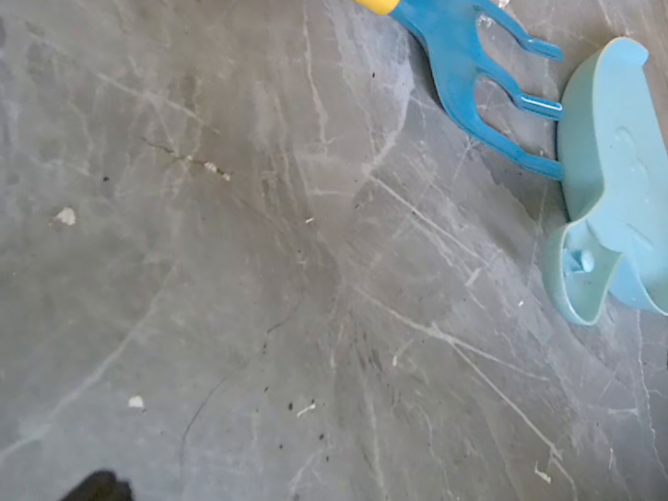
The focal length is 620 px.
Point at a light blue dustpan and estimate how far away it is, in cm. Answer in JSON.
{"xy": [600, 250], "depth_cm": 27.6}
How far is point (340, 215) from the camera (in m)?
0.222
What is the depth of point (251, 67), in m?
0.207
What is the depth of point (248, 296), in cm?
19.3
